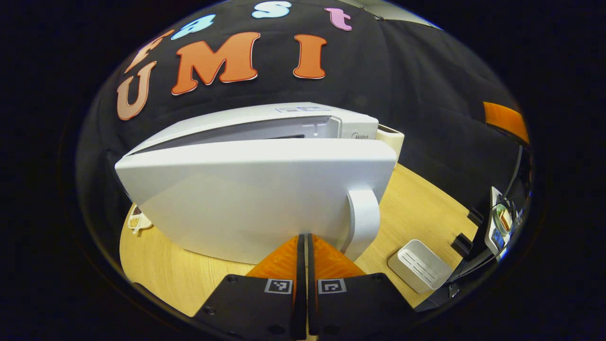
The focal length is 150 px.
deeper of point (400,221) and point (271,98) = point (271,98)
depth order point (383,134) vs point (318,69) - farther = point (318,69)
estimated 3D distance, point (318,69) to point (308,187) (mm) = 658
